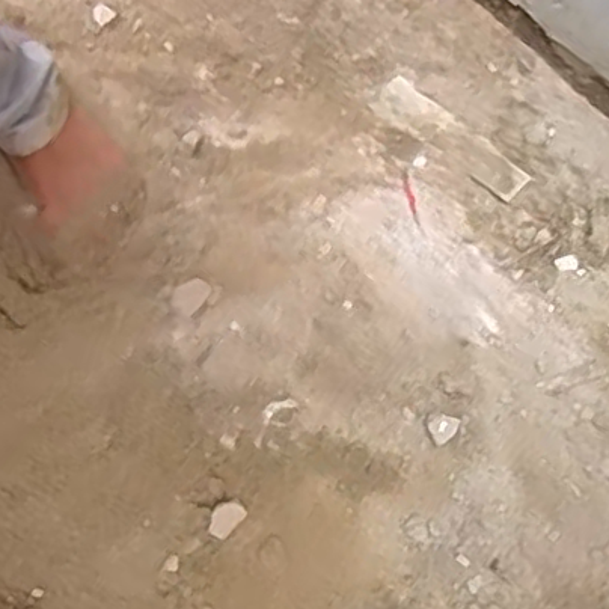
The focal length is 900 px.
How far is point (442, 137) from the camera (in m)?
0.873
